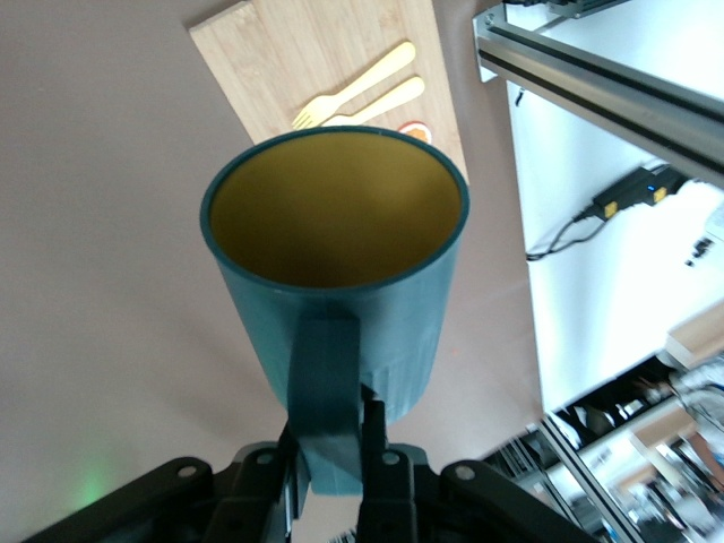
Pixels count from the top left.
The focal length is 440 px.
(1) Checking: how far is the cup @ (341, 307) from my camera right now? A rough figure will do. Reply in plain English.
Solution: The depth is 11 cm.
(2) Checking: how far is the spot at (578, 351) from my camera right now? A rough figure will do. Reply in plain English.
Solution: The depth is 118 cm.
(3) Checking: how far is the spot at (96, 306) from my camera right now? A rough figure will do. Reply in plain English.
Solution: The depth is 55 cm.
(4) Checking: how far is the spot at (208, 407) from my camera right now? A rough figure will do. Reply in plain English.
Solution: The depth is 76 cm.
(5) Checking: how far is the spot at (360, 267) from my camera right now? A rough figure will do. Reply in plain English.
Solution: The depth is 19 cm.
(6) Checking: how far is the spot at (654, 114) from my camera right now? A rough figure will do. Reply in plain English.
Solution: The depth is 34 cm.
